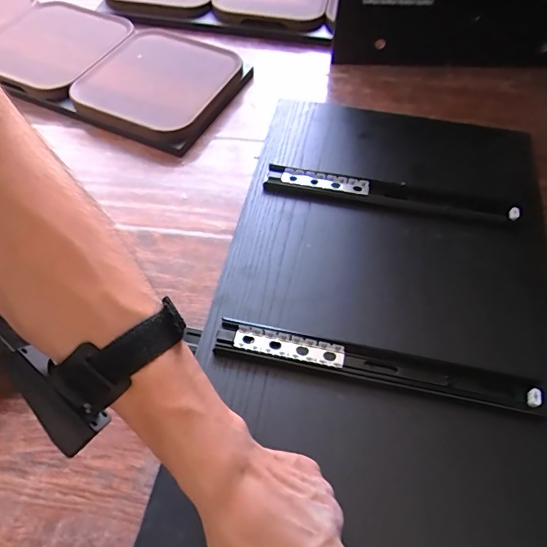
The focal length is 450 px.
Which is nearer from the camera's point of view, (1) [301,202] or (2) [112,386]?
(2) [112,386]

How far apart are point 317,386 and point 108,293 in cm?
21.7

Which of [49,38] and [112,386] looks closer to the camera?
[112,386]

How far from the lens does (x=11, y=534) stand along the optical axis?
355 mm

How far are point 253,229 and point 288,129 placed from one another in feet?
0.56

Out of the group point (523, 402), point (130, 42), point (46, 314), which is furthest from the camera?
point (130, 42)

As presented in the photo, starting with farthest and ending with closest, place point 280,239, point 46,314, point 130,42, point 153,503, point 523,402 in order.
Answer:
point 130,42, point 280,239, point 523,402, point 153,503, point 46,314

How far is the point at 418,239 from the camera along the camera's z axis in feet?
1.60

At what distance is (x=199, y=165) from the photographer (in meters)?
0.60

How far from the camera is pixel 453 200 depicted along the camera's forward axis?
0.51 metres

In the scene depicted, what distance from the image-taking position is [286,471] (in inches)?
11.46

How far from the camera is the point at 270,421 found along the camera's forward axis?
15.39 inches

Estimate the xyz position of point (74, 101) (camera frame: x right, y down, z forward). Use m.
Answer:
(-0.266, -0.230, 0.596)

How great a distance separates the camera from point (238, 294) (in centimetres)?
44.6

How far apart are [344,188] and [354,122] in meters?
0.12

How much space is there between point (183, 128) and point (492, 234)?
0.40 meters

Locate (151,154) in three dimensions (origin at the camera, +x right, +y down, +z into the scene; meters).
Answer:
(-0.162, -0.158, 0.591)

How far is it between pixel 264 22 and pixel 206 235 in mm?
428

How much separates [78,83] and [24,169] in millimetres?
465

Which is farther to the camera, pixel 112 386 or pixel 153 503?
pixel 153 503

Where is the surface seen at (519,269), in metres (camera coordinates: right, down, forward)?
(0.260, -0.004, 0.472)

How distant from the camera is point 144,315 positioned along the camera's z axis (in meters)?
0.26

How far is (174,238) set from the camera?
513 millimetres
